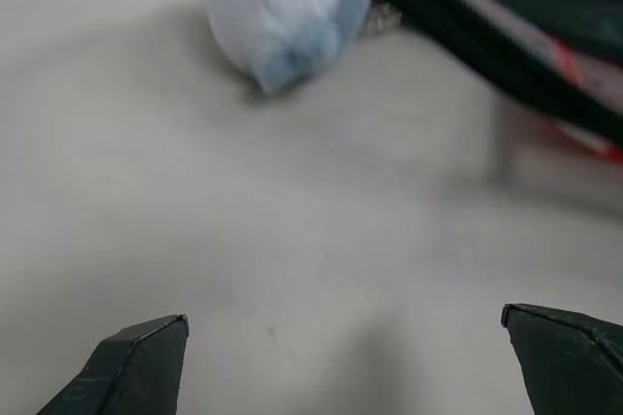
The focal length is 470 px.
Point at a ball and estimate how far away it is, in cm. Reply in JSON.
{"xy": [276, 25], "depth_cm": 17.1}
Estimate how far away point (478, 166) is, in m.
0.181
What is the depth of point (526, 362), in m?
0.095
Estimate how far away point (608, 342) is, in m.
0.072
